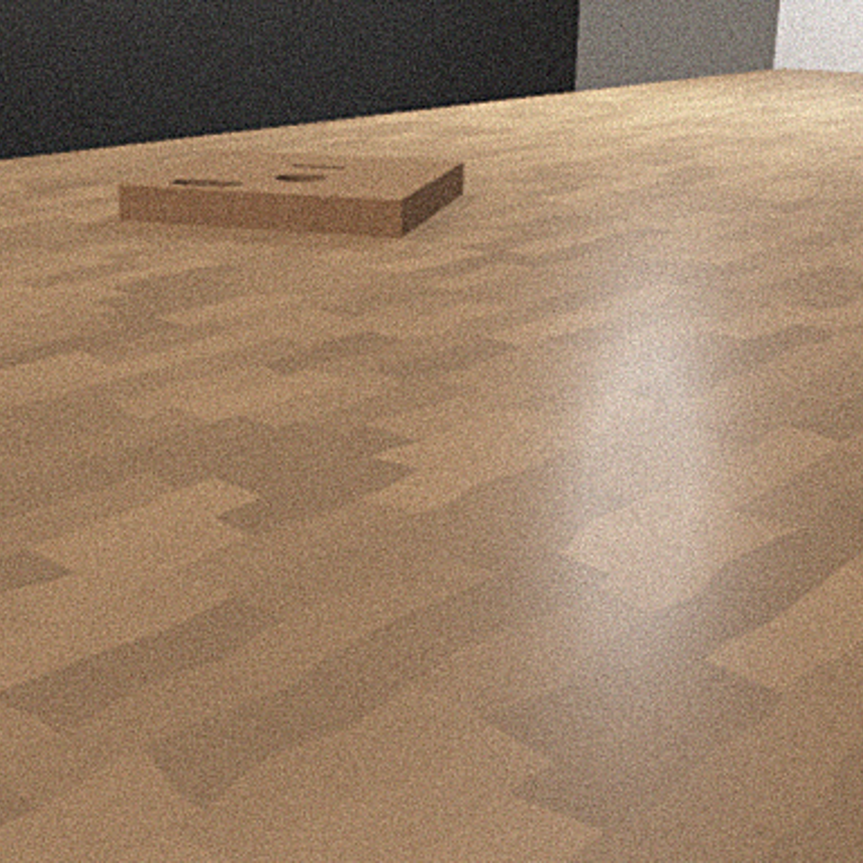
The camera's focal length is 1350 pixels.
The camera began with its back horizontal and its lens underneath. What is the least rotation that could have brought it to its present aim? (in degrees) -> 70
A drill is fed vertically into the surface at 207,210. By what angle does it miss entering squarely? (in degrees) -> 90
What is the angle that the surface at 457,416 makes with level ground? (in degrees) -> 0
